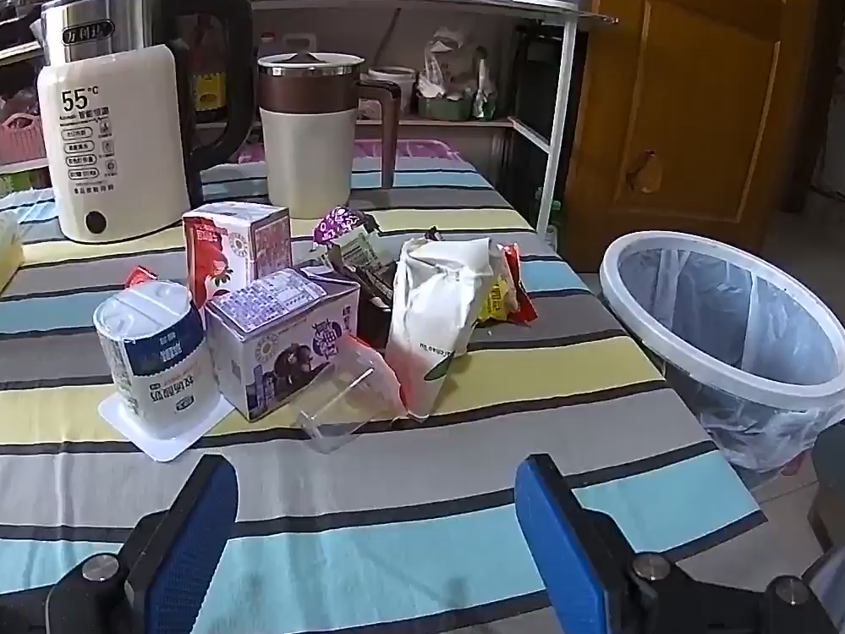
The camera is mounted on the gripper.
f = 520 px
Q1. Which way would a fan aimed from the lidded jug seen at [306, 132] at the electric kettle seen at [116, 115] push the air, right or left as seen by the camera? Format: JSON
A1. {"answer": "left"}

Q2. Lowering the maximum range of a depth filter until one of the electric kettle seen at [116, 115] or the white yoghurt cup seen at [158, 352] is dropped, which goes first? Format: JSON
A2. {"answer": "the electric kettle"}

